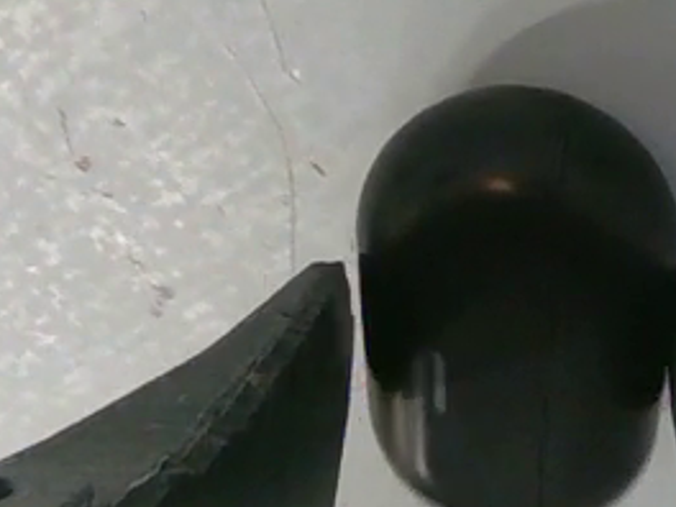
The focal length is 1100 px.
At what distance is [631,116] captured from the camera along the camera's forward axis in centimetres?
13.3

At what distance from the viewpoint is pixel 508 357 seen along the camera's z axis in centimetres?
13.6

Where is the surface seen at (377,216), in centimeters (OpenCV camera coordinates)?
(0.5, -0.5, 13.5)

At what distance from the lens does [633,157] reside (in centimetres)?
12.9

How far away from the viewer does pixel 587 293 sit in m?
0.130

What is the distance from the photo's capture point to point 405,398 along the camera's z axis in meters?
0.145

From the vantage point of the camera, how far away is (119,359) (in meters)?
0.195

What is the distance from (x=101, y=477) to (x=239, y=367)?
0.026 m

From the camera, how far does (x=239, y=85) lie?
0.492 feet

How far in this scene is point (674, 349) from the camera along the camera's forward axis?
0.137m

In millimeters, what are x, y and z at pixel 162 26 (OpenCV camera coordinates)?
(-23, -30, 148)

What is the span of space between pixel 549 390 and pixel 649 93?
39mm

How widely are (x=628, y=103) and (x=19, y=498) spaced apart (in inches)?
3.37

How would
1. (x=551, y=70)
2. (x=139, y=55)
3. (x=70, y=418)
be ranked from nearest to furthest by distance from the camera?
(x=551, y=70) < (x=139, y=55) < (x=70, y=418)

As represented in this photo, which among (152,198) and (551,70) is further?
(152,198)

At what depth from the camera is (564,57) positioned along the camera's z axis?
0.429 ft

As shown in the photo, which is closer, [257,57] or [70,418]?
[257,57]

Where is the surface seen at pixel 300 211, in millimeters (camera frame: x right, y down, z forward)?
(-5, -6, 161)

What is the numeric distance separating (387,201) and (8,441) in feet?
0.386

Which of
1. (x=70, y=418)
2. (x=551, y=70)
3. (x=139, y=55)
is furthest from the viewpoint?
(x=70, y=418)
